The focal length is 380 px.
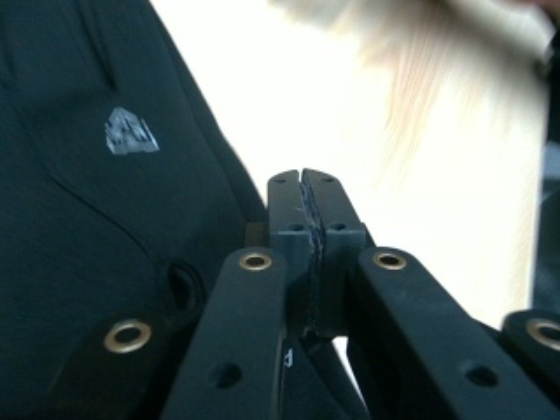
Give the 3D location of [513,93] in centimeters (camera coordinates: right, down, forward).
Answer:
(16.4, -8.2, 26.7)

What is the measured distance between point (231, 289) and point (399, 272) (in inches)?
1.26

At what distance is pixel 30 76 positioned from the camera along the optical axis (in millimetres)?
141

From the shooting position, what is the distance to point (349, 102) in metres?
0.197

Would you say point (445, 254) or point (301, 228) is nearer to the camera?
point (301, 228)

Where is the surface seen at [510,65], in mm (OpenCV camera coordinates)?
(172, -108, 284)

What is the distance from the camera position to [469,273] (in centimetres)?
17.7

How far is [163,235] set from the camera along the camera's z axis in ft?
0.424

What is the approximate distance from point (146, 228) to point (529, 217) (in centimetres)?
20.3

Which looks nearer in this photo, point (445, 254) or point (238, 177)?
point (238, 177)

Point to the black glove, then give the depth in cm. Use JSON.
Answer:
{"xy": [27, 244], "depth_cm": 11.0}

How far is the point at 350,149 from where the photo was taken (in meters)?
0.182

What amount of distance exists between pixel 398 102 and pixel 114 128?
149 millimetres

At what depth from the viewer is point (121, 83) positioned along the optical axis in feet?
0.494

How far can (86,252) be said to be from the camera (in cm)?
11.8

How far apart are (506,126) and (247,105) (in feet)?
0.581

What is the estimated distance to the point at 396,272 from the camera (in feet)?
0.240

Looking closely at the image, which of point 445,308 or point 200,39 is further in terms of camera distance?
point 200,39
